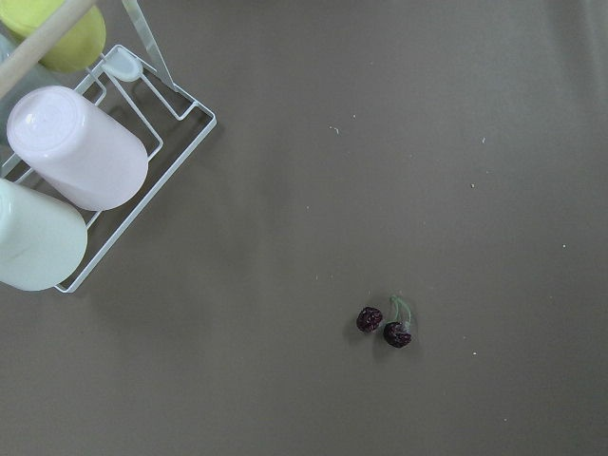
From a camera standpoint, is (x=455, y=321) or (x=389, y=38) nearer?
(x=455, y=321)

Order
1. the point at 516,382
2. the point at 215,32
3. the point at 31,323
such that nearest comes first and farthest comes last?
the point at 31,323 < the point at 516,382 < the point at 215,32

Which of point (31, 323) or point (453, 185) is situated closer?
point (31, 323)

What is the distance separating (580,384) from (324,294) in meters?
0.280

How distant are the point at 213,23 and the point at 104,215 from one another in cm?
24.0

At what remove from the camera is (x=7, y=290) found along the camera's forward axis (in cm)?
42.1

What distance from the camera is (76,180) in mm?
315

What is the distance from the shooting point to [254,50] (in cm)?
48.5

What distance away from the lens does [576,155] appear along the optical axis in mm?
495

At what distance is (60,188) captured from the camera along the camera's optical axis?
0.326m

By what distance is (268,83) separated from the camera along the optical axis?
0.480 metres

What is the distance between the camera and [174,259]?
1.441ft

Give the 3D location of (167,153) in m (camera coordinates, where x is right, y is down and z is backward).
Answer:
(-0.141, -0.080, -0.456)

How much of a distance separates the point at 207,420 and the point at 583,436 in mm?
375

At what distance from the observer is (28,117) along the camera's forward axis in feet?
0.957

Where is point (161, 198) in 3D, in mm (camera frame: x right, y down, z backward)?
(-145, -33, -449)

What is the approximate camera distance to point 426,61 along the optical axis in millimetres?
500

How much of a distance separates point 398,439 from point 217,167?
325 millimetres

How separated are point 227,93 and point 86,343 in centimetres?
28.8

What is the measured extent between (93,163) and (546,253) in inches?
17.50

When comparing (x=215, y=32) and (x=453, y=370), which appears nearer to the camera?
(x=453, y=370)

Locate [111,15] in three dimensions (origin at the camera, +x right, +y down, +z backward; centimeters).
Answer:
(-20.9, -23.3, -47.7)

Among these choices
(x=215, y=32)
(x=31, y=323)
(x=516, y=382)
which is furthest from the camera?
(x=215, y=32)
